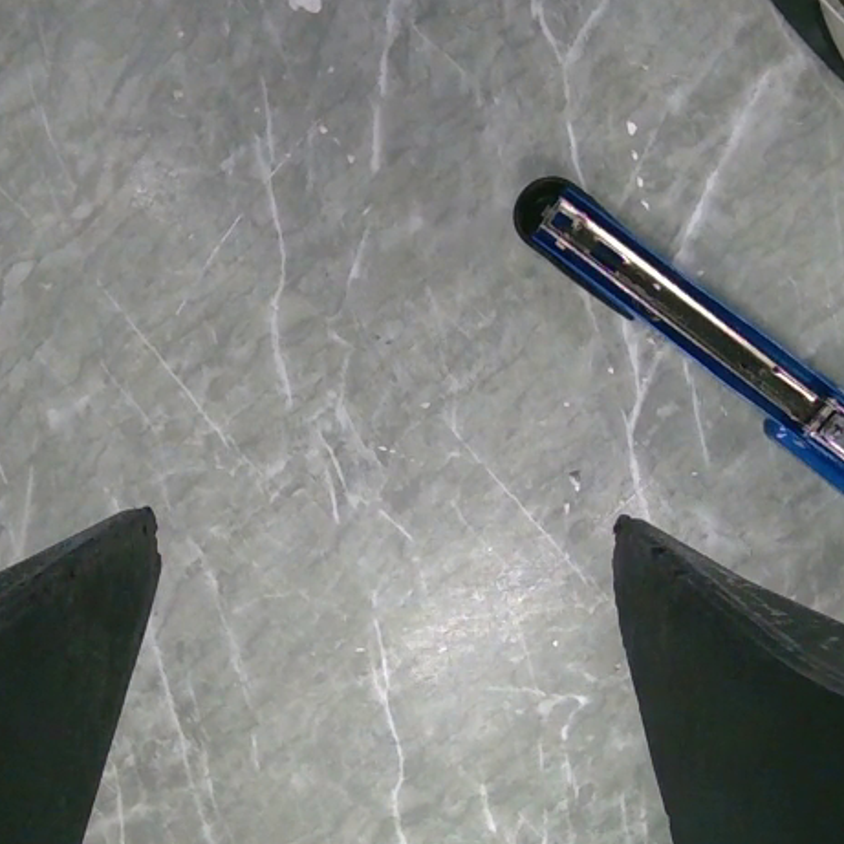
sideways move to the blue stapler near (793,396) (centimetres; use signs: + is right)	15.1
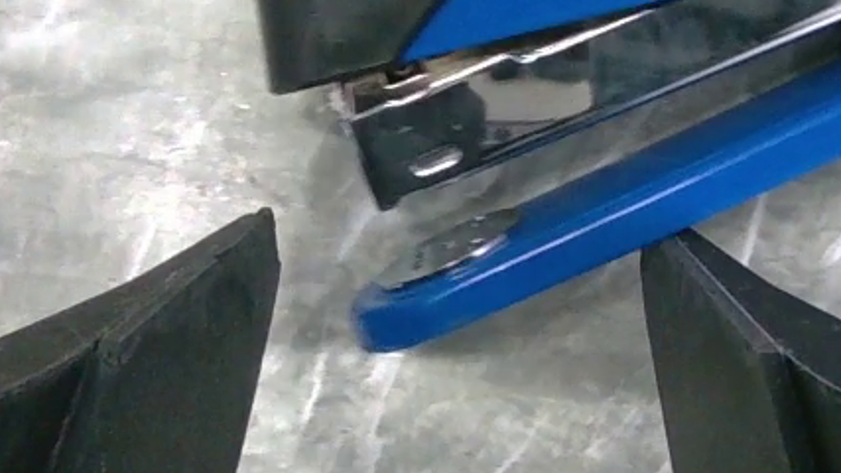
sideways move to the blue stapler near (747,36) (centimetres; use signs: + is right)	4.6
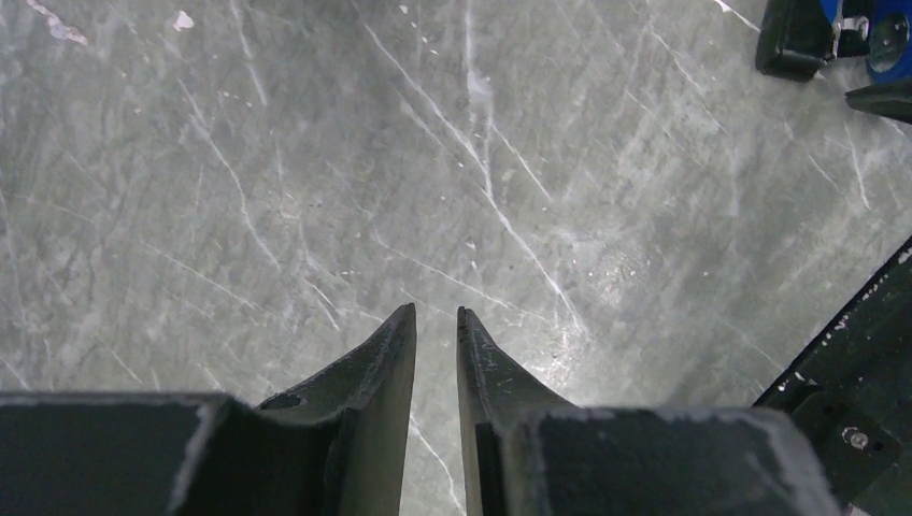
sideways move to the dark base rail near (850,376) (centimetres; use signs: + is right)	25.4
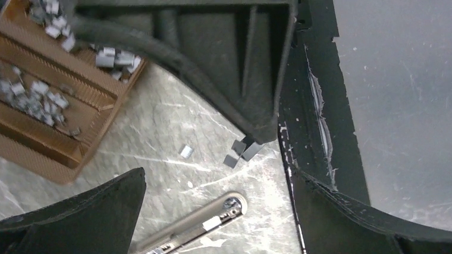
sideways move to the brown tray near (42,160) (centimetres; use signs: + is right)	-19.3
